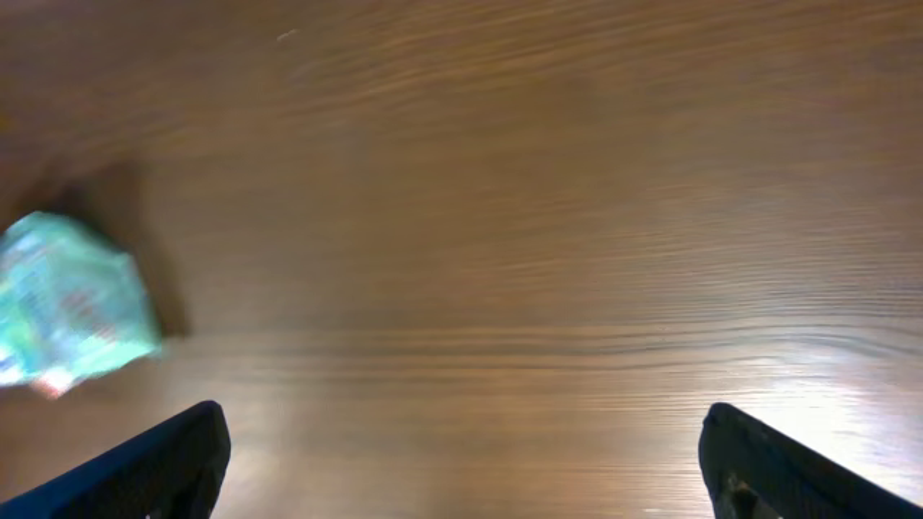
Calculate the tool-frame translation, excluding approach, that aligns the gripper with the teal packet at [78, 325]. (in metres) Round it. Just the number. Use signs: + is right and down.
[-0.25, 0.09]
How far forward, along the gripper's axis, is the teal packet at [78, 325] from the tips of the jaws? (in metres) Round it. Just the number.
0.18
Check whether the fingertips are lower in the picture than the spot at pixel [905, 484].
no
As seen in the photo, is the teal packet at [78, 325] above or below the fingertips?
above
